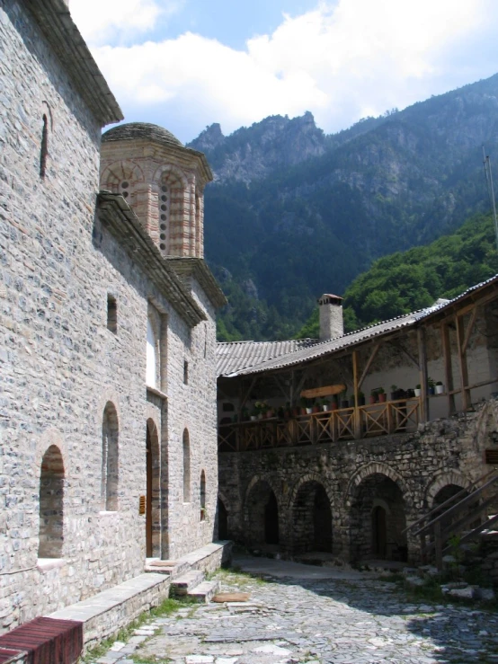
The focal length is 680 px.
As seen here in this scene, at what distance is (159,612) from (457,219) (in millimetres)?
65437

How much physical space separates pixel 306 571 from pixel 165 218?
355 inches

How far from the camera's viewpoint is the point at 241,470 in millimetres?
21094

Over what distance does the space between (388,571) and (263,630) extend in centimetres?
737

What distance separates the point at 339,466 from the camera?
17172 mm

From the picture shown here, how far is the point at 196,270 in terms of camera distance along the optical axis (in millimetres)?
15820

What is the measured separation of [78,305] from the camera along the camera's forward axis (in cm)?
834

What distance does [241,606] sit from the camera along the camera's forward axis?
1050cm

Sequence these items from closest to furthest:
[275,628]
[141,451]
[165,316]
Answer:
[275,628] < [141,451] < [165,316]

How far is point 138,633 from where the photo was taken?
26.9 ft

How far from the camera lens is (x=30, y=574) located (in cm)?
669

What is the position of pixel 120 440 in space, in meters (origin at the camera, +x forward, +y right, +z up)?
(9.89, -1.87, -1.59)

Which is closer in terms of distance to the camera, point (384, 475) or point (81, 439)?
point (81, 439)

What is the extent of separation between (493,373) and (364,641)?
8144 mm

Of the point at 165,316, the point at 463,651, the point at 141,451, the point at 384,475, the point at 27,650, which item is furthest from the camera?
the point at 384,475

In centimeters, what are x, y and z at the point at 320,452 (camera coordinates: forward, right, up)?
(1789, 189, -318)

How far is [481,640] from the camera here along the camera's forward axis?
786 cm

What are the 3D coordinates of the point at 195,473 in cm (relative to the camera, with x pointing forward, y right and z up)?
(1564, -124, -326)

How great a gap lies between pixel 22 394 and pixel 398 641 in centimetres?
521

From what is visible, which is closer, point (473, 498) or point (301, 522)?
point (473, 498)

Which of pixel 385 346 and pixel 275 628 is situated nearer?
pixel 275 628

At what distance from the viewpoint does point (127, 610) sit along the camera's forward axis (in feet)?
27.3

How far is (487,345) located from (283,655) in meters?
9.40
